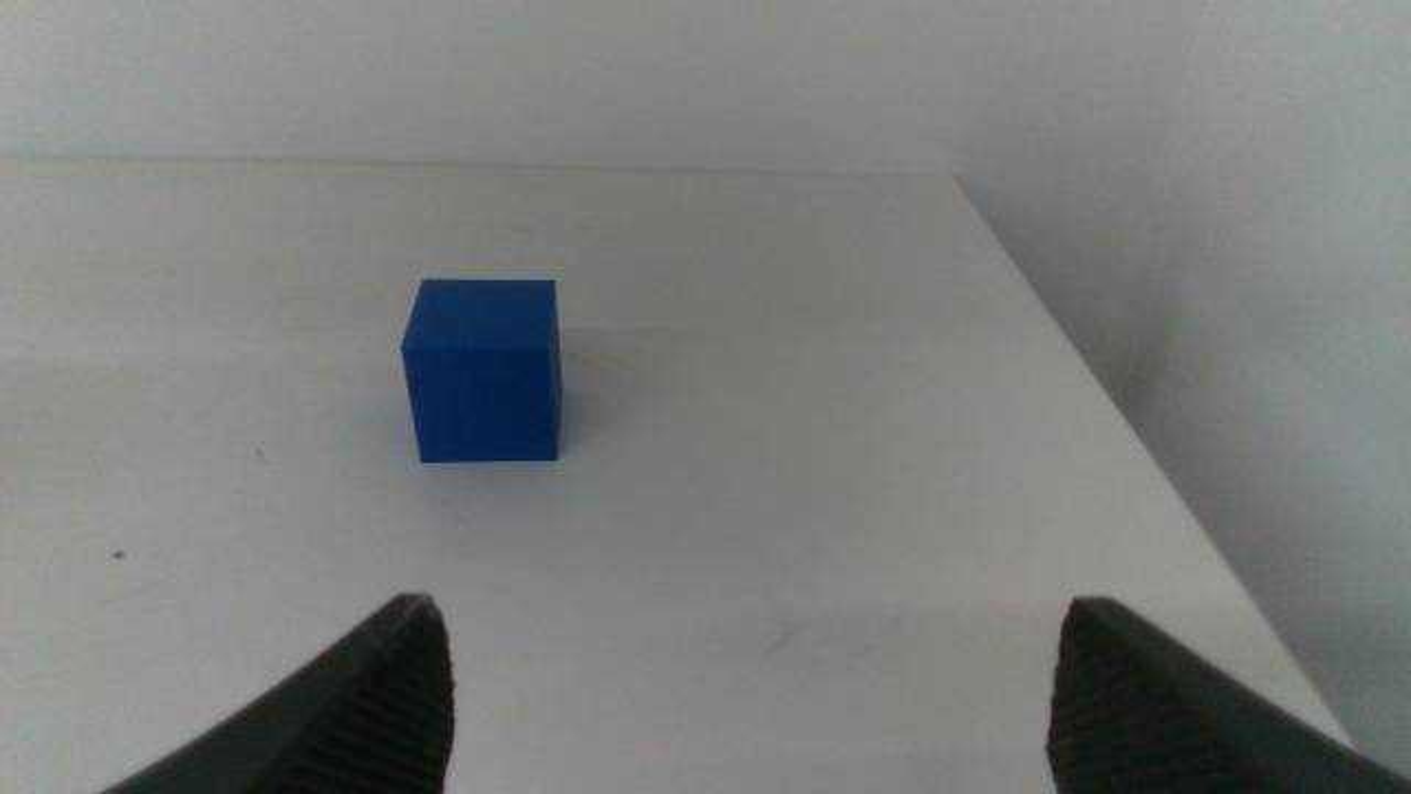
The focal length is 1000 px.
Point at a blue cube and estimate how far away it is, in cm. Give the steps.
Location: (481, 329)
Edges: (480, 280), (483, 460)
Apparent span = √((483 - 480)² + (460 - 280)²) = 180 px
Real span ≈ 7.1 cm
Distance from the camera = focal length · real span / apparent span = 1000 · 7.1 / 180 = 39.4 cm
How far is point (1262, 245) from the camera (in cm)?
56.3
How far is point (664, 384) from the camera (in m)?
0.436
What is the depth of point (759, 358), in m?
0.460
